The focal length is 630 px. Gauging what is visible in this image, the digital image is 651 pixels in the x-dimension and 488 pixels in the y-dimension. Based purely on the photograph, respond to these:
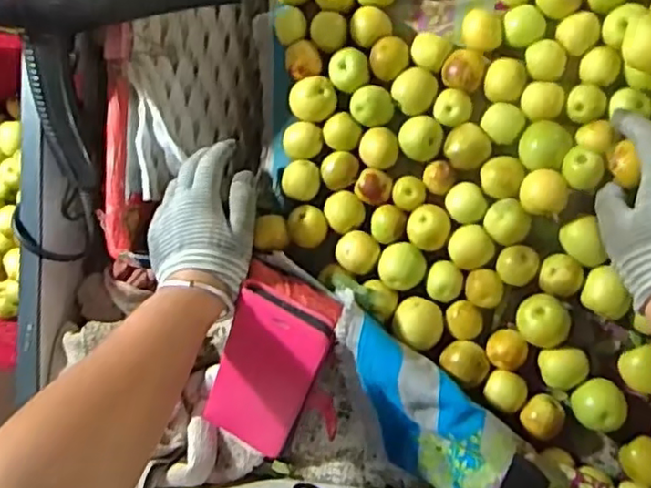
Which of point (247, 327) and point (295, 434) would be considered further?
point (295, 434)

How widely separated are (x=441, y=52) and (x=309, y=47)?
0.116 m

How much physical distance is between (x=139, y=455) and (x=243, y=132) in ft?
1.207

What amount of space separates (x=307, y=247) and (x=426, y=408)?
0.556ft

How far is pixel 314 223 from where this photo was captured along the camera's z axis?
55.4cm

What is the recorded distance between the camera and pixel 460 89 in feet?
1.744

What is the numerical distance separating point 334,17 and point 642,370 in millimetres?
385

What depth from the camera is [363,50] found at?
1.801 feet

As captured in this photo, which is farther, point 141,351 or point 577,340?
point 577,340

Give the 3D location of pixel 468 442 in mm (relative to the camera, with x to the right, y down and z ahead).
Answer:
(108, 151, 477)

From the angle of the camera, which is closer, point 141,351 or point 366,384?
point 141,351

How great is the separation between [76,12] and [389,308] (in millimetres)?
348

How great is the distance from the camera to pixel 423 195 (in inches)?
21.38

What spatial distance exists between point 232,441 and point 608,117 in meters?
0.432

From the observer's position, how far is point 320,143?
558mm

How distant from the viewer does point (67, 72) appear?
53.5cm

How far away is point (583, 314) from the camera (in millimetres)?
526

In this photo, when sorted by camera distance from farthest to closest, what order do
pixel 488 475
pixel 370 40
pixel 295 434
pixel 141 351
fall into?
pixel 295 434 → pixel 370 40 → pixel 488 475 → pixel 141 351

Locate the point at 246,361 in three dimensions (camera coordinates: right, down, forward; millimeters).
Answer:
(-67, 100, 536)

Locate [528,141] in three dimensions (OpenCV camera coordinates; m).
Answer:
(0.166, -0.084, 0.515)

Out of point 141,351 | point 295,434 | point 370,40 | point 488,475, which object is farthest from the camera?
point 295,434

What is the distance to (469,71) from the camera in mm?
526

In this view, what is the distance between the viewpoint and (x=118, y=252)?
55.4 centimetres
